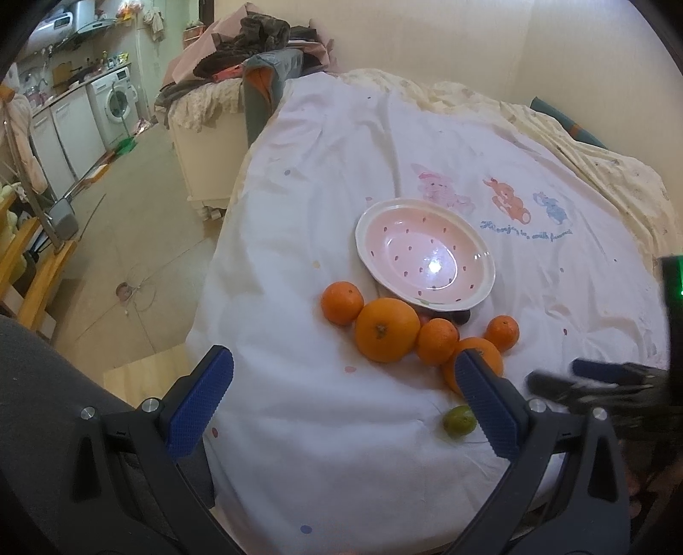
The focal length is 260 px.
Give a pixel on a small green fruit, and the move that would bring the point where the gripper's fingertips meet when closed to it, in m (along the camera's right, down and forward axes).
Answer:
(459, 420), offset (0.102, 0.093, 0.058)

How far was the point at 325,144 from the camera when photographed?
19.58 inches

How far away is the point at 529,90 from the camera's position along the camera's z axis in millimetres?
1193

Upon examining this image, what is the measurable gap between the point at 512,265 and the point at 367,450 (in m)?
0.339

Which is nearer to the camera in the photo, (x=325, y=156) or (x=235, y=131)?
(x=325, y=156)

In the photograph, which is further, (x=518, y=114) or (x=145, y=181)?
(x=145, y=181)

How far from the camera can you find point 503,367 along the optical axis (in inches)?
9.65

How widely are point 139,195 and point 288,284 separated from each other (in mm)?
1491

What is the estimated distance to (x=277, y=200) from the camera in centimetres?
35.8

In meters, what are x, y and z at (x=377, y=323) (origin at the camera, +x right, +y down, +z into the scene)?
(0.031, 0.044, 0.231)

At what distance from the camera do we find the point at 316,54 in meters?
0.744

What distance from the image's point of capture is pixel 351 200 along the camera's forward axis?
0.391 meters

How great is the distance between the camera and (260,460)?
0.172 metres

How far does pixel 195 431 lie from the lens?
68mm

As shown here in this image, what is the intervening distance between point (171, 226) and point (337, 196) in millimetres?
984

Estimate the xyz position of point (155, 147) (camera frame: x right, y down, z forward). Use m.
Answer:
(-1.471, -0.990, 1.498)

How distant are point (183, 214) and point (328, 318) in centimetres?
111.4

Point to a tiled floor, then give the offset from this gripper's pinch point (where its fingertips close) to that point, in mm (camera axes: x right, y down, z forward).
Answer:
(128,239), offset (-1027, -201, 810)
